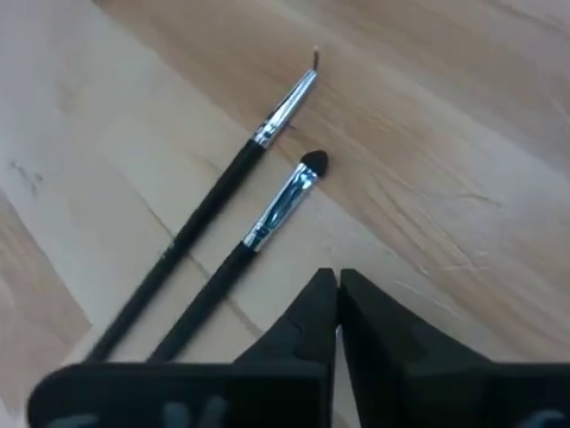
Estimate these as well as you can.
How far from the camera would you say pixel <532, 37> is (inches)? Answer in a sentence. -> The camera sees pixel <532, 37> at a depth of 3.8 inches.
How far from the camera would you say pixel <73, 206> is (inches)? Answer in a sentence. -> The camera sees pixel <73, 206> at a depth of 5.6 inches.
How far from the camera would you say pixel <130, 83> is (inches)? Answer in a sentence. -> The camera sees pixel <130, 83> at a depth of 5.7 inches.
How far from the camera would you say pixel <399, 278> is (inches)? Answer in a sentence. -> The camera sees pixel <399, 278> at a depth of 3.9 inches.
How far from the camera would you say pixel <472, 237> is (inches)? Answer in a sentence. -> The camera sees pixel <472, 237> at a depth of 3.7 inches.
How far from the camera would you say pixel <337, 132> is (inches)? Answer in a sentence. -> The camera sees pixel <337, 132> at a depth of 4.4 inches.
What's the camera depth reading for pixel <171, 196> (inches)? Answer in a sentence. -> Measured from the camera, pixel <171, 196> is 5.0 inches away.
